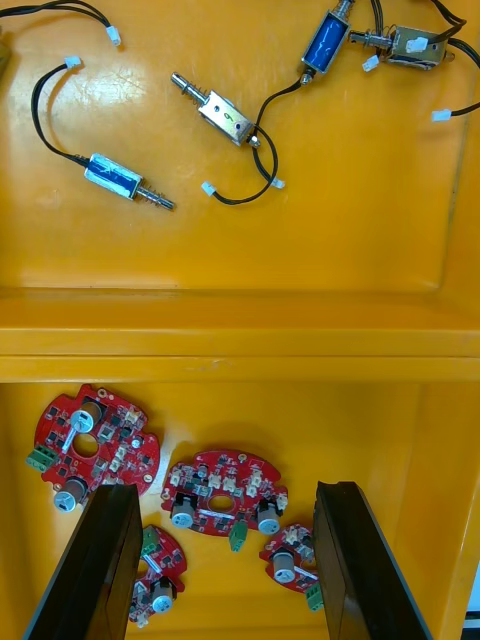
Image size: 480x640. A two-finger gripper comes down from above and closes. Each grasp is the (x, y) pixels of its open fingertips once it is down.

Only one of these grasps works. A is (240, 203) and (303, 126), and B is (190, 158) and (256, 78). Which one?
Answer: B

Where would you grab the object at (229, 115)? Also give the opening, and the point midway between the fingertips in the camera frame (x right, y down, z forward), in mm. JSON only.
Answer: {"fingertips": [[213, 154], [257, 99]], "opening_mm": 40, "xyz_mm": [3, -107, 229]}

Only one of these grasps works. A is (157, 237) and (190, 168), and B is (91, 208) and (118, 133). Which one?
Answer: B

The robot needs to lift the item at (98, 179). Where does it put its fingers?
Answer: [[122, 214], [146, 156]]

